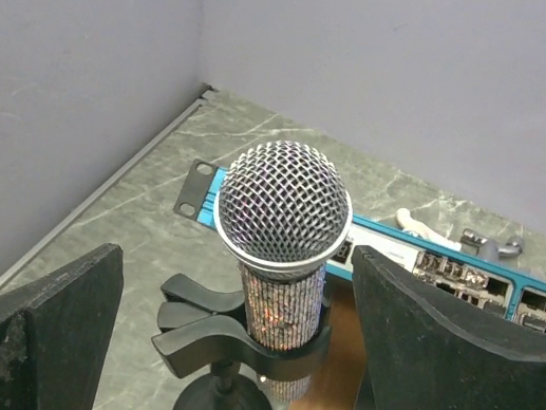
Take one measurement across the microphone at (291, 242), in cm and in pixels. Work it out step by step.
Real size ≈ 4.6 cm
Opposite edges: (237, 259), (349, 224)
Apparent size = √((349 − 237)² + (259 − 224)²) = 117 px
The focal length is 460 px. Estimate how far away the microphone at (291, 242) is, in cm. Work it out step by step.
Distance from the camera = focal length × real size ÷ apparent size = 460 × 4.6 ÷ 117 = 18.1 cm
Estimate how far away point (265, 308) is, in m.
0.212
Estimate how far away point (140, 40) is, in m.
0.652
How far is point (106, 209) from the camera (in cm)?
64.5
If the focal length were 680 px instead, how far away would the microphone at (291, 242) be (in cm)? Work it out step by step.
Distance from the camera = focal length × real size ÷ apparent size = 680 × 4.6 ÷ 117 = 26.7 cm
